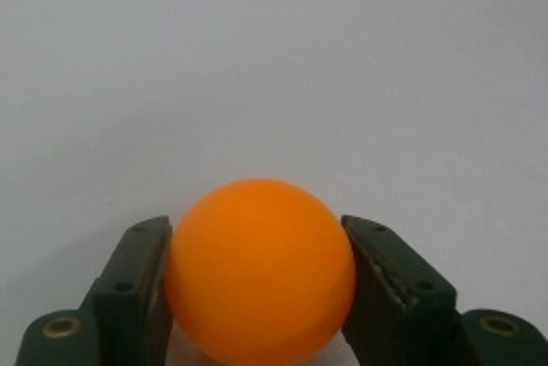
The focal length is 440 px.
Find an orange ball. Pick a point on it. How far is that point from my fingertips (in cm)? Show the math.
Where the fingertips would meet: pixel (250, 254), depth ≈ 11.4 cm
Orange ball: pixel (261, 260), depth ≈ 7.6 cm
Forward = object depth - fingertip depth = 7.6 - 11.4 = -3.8 cm
Right of the fingertips ≈ -0.1 cm
Down from the fingertips ≈ -0.1 cm
Distance = √(forward² + right² + down²) = √((-3.8)² + (-0.1)² + (-0.1)²) = 3.8 cm
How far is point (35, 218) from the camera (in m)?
0.123
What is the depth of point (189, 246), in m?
0.082
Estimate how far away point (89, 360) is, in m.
0.061
